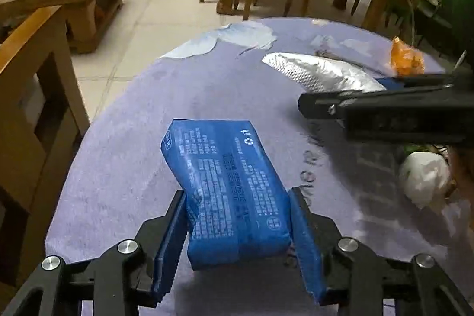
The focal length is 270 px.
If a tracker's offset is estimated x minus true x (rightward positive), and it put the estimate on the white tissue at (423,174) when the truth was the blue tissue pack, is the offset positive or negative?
Positive
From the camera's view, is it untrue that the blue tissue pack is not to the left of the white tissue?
Yes
